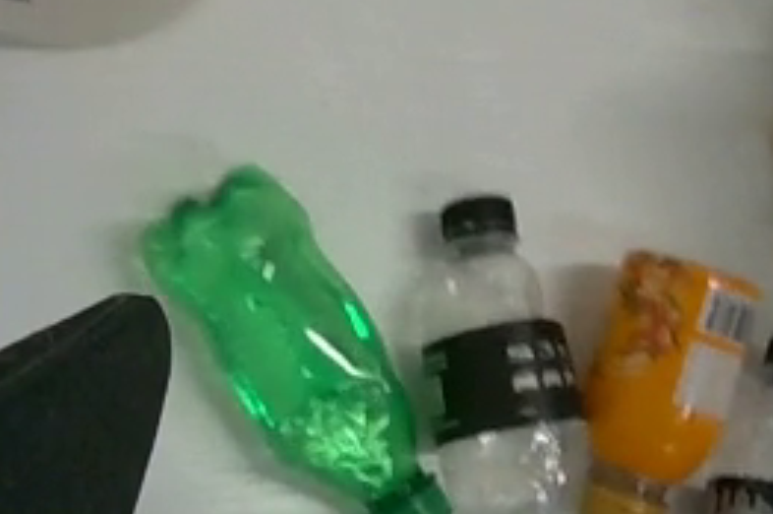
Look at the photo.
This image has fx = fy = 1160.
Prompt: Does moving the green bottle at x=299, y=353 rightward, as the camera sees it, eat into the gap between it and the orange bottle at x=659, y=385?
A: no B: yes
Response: B

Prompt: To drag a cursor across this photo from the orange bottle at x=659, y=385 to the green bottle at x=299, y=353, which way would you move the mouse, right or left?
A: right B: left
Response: B

